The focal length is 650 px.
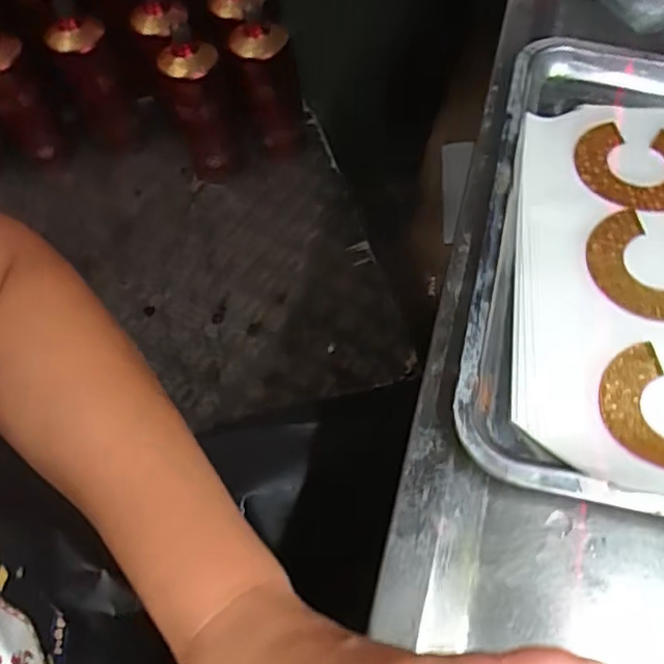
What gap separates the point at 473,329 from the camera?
342mm

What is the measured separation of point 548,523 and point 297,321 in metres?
0.53

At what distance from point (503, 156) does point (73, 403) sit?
29.3 cm

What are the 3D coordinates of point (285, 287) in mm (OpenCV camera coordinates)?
(-55, -51, 831)

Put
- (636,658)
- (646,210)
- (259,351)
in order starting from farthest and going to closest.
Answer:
(259,351) > (646,210) > (636,658)

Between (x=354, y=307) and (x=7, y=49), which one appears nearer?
(x=354, y=307)

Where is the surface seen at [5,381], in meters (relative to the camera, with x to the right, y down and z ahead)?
(-0.141, 0.023, 0.295)

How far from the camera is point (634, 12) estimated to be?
1.725 ft

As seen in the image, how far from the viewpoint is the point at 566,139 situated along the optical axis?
44.1 centimetres

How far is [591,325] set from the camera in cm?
36.0

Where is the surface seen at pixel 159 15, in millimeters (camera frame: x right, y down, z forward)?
(-225, -416, 929)

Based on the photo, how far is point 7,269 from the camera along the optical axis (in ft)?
1.04

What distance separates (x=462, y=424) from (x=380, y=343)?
470mm

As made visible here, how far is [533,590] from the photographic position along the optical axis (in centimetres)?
29.0

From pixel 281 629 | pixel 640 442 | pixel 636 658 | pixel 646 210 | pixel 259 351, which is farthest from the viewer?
pixel 259 351

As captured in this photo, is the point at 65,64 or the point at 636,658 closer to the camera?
the point at 636,658

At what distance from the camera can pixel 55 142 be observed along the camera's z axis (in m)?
0.97

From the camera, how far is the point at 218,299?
2.777 feet

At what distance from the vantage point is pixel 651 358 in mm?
348

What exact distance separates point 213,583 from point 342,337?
21.94 inches

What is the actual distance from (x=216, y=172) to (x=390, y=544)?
2.533 ft

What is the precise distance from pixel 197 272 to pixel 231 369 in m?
0.16

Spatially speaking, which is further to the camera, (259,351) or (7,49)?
(7,49)
